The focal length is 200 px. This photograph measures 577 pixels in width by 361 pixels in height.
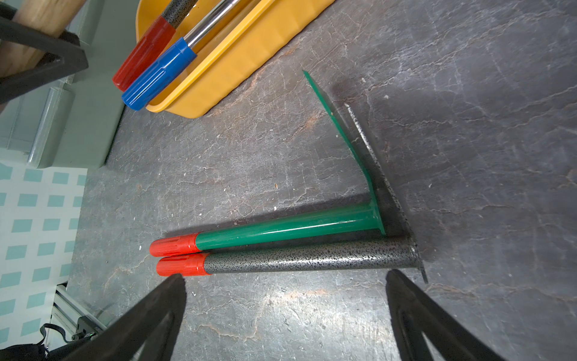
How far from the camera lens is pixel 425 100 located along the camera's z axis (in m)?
0.180

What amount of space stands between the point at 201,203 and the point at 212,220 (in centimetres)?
3.5

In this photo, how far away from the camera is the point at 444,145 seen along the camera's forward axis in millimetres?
169

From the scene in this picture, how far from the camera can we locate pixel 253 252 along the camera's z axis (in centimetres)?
21.9

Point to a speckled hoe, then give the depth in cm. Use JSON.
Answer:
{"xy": [305, 258], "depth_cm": 18.3}

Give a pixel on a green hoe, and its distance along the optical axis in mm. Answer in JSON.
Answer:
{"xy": [280, 230], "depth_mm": 208}

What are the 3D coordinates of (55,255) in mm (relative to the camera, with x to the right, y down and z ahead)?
(-621, 206, 549)

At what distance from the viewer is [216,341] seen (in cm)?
25.7

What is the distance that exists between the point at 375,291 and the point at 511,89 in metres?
0.184

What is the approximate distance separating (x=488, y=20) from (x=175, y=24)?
1.154 ft

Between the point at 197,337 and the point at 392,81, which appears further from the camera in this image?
the point at 197,337

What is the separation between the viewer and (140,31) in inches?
13.28

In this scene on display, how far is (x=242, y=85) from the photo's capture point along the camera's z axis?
0.975 ft

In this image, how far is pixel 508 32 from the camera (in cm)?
15.8

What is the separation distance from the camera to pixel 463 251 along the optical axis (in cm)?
15.4

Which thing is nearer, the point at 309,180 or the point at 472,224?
the point at 472,224

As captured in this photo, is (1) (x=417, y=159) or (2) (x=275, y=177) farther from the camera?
(2) (x=275, y=177)

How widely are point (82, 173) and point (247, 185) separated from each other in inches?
25.25

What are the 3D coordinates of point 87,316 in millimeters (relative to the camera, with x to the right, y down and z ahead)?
(-425, 287, 437)
